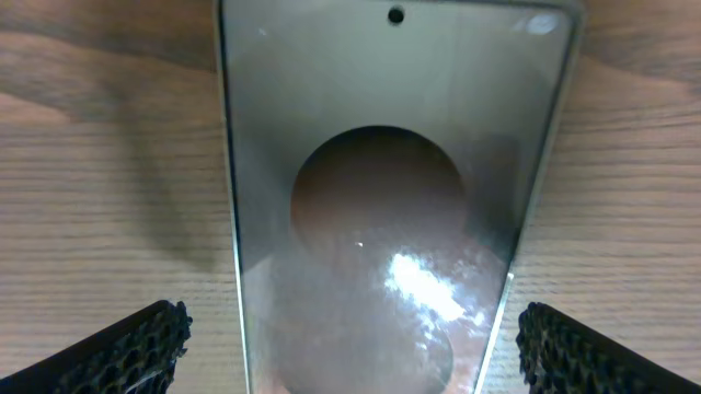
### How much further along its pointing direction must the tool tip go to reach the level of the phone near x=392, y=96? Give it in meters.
0.019

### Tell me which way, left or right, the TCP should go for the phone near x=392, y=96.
right

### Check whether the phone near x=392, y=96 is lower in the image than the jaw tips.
no

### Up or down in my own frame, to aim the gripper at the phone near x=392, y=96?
up

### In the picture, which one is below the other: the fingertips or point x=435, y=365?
point x=435, y=365

